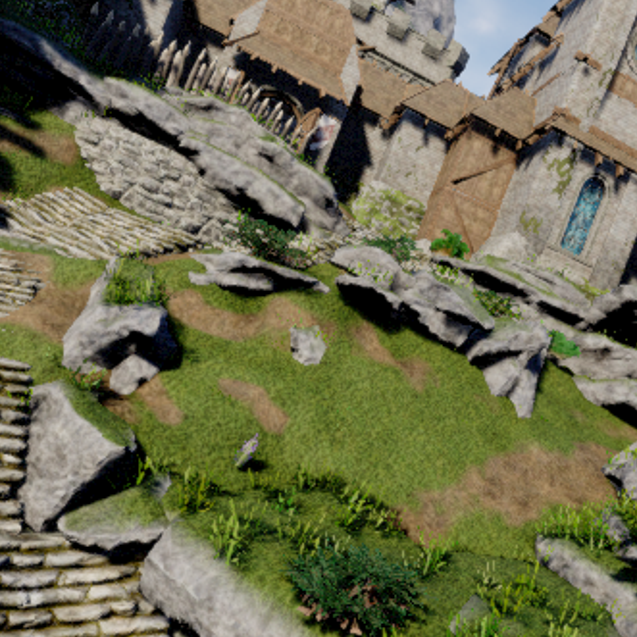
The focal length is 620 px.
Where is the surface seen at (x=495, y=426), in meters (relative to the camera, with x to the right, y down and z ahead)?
(5.42, 3.30, 17.93)

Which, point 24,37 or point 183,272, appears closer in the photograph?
point 183,272

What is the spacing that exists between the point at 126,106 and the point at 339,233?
877cm

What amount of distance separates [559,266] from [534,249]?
1616 mm

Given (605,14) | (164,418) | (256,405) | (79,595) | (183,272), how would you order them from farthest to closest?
(605,14) → (183,272) → (256,405) → (164,418) → (79,595)

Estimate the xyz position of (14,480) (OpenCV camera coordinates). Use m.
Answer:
(-5.18, 2.89, 11.80)

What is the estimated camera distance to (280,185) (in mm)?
24252

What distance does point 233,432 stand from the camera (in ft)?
47.3

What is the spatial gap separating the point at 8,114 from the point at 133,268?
9200 millimetres

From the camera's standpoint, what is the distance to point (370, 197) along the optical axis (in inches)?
1277

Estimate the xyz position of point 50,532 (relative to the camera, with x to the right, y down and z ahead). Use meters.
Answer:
(-4.49, 3.74, 11.45)

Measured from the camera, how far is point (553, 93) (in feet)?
98.3

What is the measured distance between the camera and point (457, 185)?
30.4 meters

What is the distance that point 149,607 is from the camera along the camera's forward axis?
10589 mm

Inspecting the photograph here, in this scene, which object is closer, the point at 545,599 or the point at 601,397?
the point at 545,599

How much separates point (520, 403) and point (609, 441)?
421cm

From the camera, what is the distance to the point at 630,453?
17.8 metres

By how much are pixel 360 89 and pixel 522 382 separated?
20154 mm

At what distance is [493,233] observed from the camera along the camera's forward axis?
3049cm

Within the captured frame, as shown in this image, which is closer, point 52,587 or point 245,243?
point 52,587

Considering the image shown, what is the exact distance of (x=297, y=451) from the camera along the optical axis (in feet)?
48.7

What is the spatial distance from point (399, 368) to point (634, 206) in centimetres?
1753

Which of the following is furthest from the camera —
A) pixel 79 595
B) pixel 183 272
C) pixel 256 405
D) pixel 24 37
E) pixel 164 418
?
pixel 24 37
